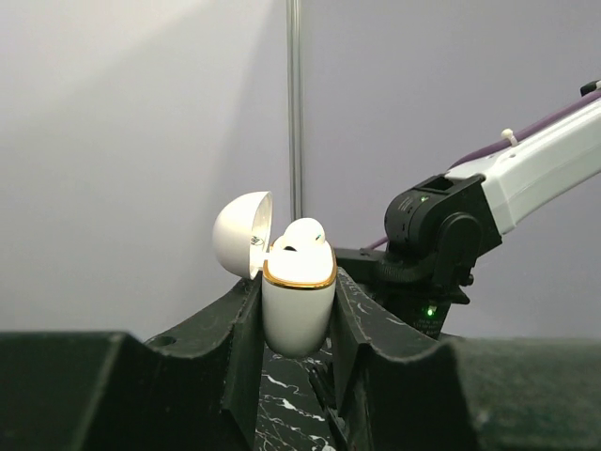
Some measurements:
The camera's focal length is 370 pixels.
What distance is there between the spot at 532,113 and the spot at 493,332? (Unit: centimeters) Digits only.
46.3
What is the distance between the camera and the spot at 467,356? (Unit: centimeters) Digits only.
3.4
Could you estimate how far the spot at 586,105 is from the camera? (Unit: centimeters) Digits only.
30.6
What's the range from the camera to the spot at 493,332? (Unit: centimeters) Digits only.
79.9
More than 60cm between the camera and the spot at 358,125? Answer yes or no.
Yes
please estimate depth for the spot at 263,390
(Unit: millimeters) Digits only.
610
